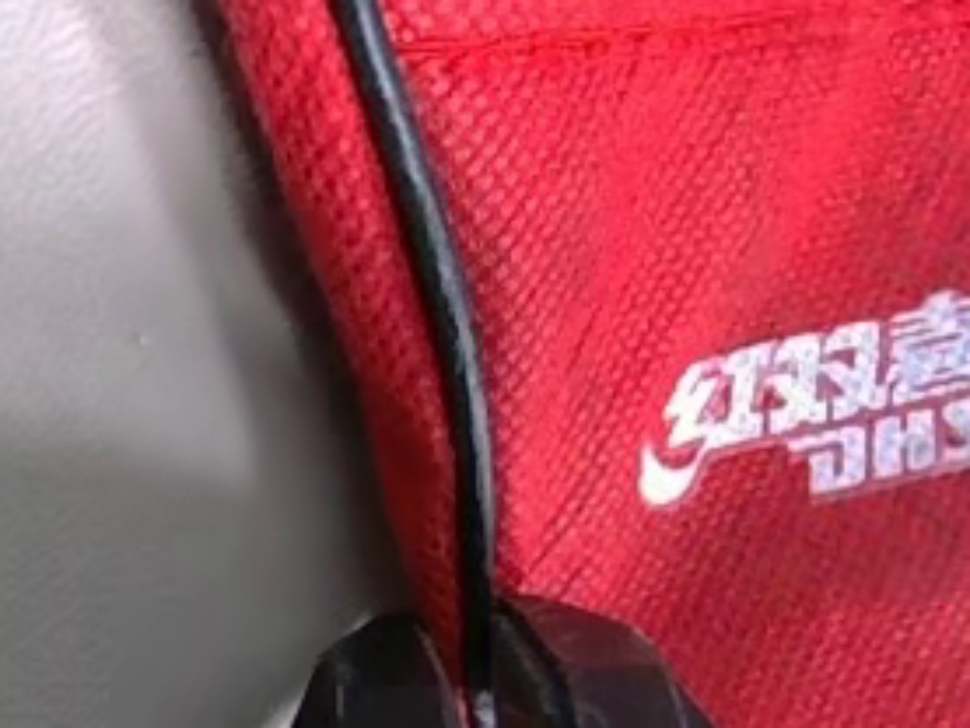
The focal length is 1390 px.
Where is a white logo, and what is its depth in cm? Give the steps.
Position in the image: (894, 400)
Endpoints: (810, 334), (843, 495)
Size in the image = sqrt((843 - 810)^2 + (495 - 334)^2) = 164 px
Real size ≈ 1.4 cm
Distance from the camera = focal length * real size / size in the image = 1390 * 1.4 / 164 = 11.9 cm
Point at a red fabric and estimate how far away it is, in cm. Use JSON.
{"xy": [723, 124], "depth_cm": 10.4}
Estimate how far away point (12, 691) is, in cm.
9.0
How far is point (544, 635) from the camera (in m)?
0.09
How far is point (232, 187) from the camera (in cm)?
9.7
